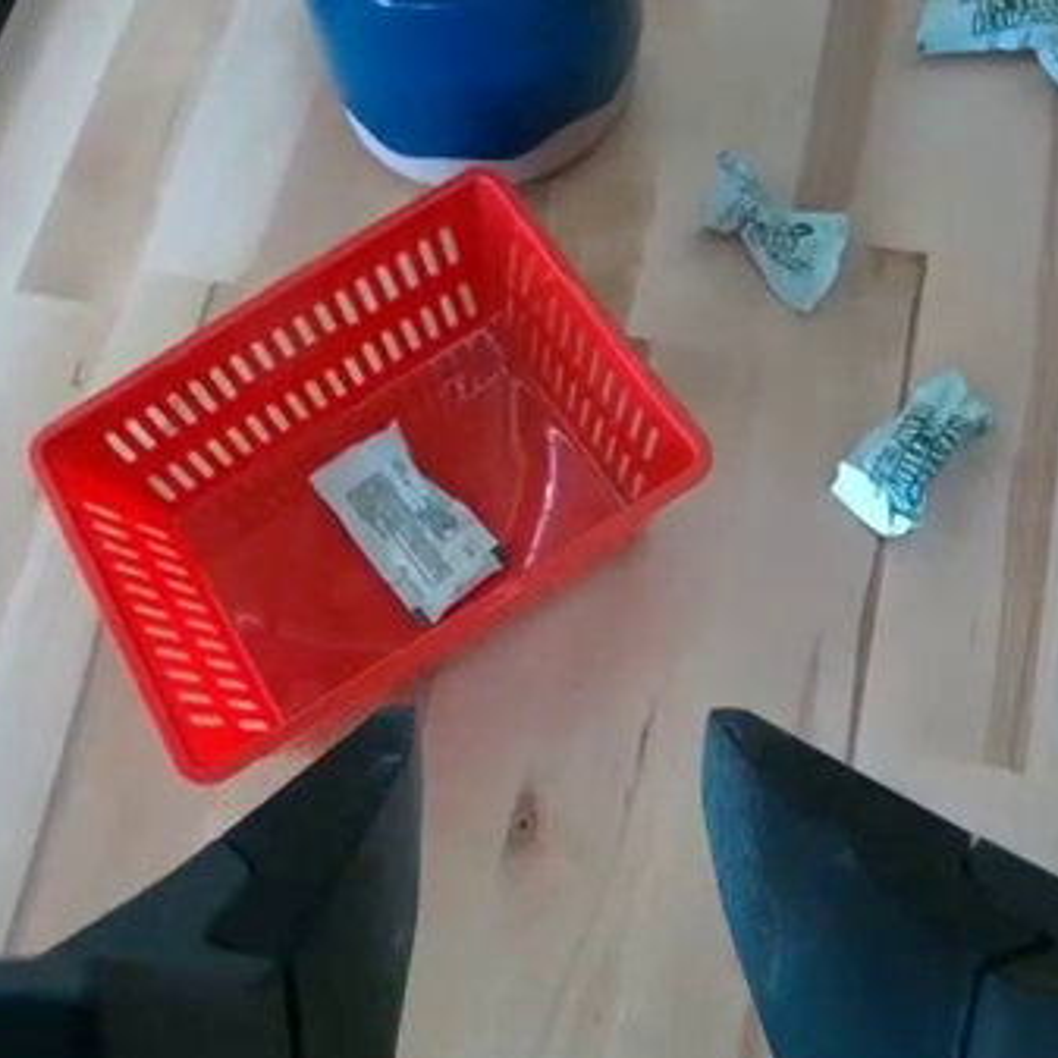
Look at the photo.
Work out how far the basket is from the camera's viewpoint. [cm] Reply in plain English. 30.6 cm or so.
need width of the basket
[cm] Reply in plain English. 15.1 cm, roughly.
